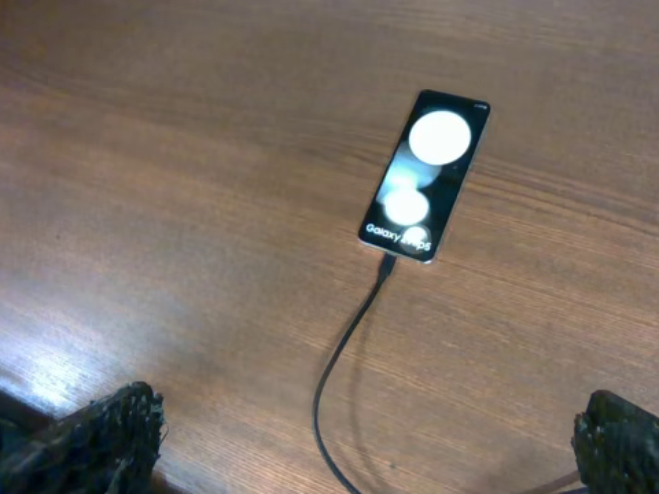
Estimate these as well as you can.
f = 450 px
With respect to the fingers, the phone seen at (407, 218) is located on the right.
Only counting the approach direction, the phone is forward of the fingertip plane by 30 cm.
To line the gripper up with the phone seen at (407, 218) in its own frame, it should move 3 cm right and 7 cm down.
